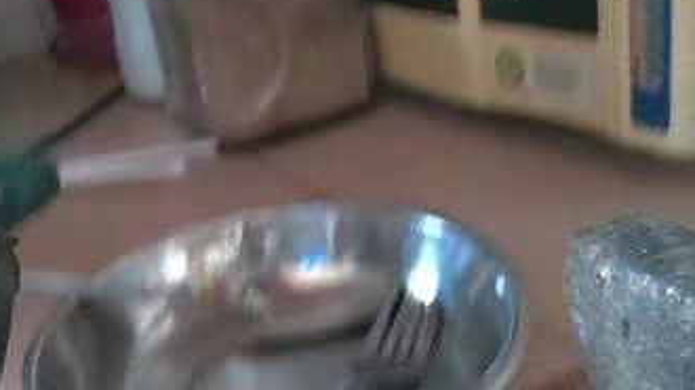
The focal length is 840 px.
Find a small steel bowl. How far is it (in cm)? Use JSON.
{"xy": [220, 336], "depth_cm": 32.3}
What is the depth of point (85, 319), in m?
0.301
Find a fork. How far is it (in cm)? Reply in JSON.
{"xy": [392, 359], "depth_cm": 28.9}
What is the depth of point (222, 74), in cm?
47.3
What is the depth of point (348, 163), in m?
0.454
